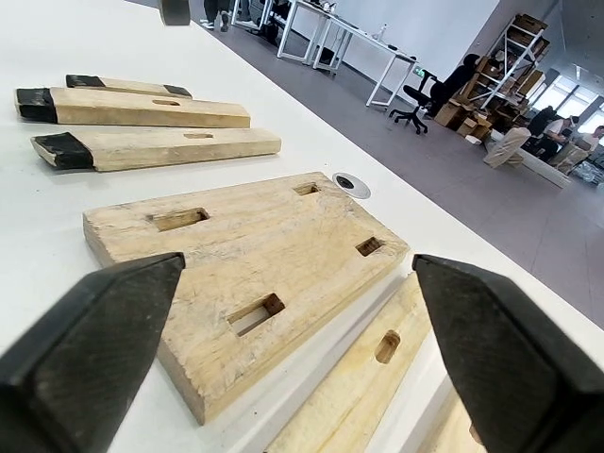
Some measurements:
Give me the range from the camera to the point at <285, 416>. No need to be exact. From where the picture was taken, the point at <285, 416> is about 15 centimetres away.
Distance of the point at <27, 144> from the lens? No need to be exact. In camera coordinates, the point at <27, 144> has a depth of 22 centimetres.
What is the distance between the camera and the point at <206, 379>? No need to be exact. The estimated depth of the point at <206, 379> from the camera is 13 centimetres.
Estimate the distance that separates the point at <478, 373> and the point at <285, 416>. No need to be exact. The straight-line distance between the point at <478, 373> and the point at <285, 416> is 12 centimetres.
How far does the camera sit from the point at <478, 373>? No need to be exact. The depth of the point at <478, 373> is 7 centimetres.
How far from the camera would you say the point at <226, 235> is? No need to be exact. The point at <226, 235> sits 20 centimetres from the camera.
How far from the camera would you say the point at <211, 260> is? No need to be exact. The range from the camera to the point at <211, 260> is 18 centimetres.
Guess how far the point at <130, 160> is from the lens. No need to be exact. From where the picture was taken, the point at <130, 160> is about 25 centimetres away.
